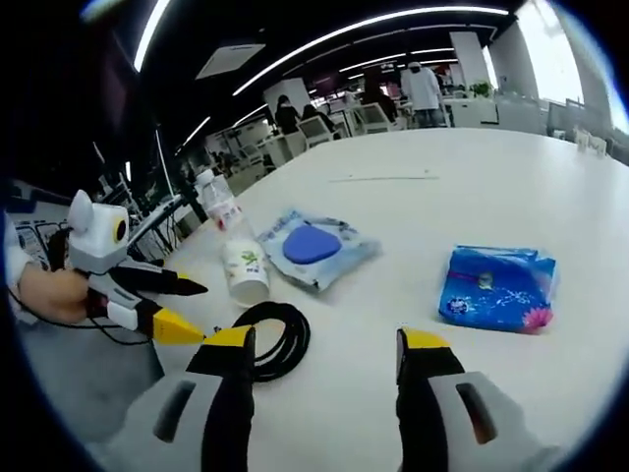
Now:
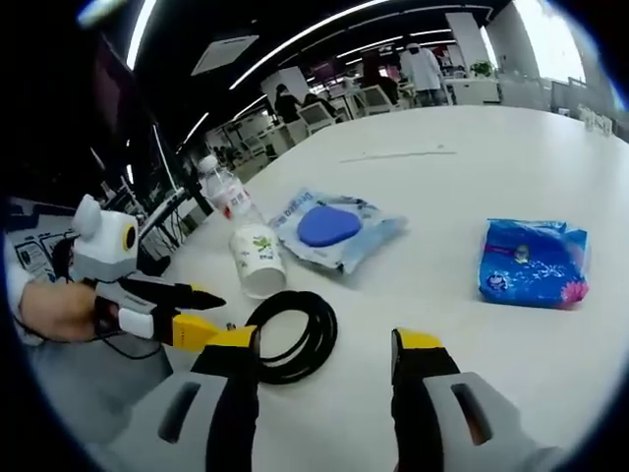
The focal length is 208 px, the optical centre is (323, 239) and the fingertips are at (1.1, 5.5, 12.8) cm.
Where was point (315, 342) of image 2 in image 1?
[289, 349]
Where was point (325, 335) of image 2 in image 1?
[298, 344]
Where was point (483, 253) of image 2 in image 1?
[445, 278]
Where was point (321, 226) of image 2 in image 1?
[304, 245]
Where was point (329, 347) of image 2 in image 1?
[300, 354]
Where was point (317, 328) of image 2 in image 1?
[292, 337]
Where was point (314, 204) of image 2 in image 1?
[300, 222]
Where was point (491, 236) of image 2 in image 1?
[455, 263]
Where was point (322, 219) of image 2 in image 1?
[306, 238]
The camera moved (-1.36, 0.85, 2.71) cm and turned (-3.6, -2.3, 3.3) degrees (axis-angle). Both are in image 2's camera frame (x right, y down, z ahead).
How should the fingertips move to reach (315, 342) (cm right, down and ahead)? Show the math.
Same point in image 1: (289, 349)
Lens distortion: too large to triangulate
Depth by eye ≈ 16.7 cm
Right of the camera ≈ -0.7 cm
Down from the camera ≈ 9.1 cm
Offset = (right, down, depth) − fingertips = (-0.7, 9.1, 16.7) − (1.1, 5.5, 12.8) = (-1.8, 3.6, 3.9) cm
Is that point where the fingertips would close? no
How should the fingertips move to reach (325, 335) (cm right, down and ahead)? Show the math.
Same point in image 1: (298, 344)
Lens distortion: too large to triangulate
Depth by eye ≈ 16.9 cm
Right of the camera ≈ 0.2 cm
Down from the camera ≈ 8.5 cm
Offset = (right, down, depth) − fingertips = (0.2, 8.5, 16.9) − (1.1, 5.5, 12.8) = (-0.9, 3.0, 4.1) cm
Is that point where the fingertips would close? no
